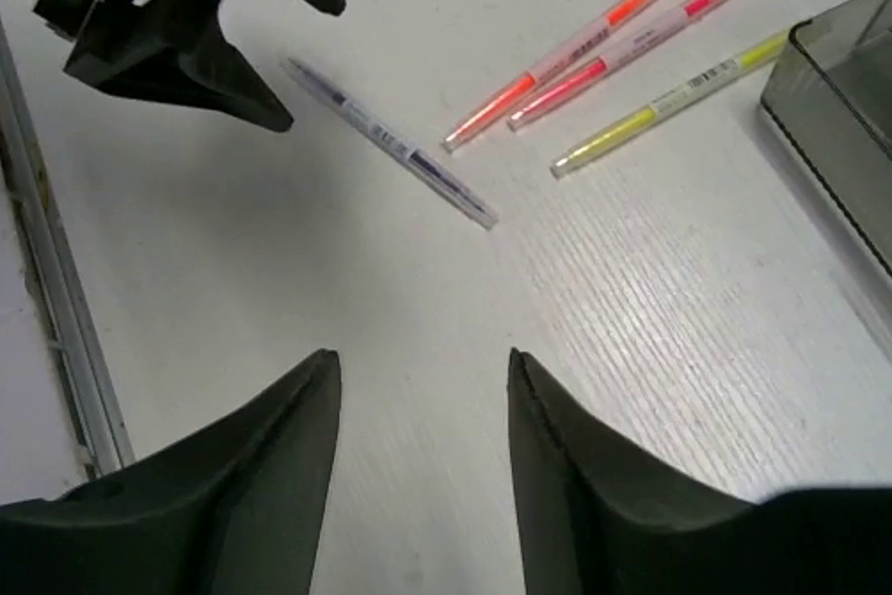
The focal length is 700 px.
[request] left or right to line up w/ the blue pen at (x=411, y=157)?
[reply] Left.
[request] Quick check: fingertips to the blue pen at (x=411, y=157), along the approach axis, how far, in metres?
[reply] 0.191 metres.
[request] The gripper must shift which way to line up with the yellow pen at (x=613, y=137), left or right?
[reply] Right.
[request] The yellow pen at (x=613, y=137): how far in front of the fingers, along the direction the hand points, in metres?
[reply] 0.184 metres.
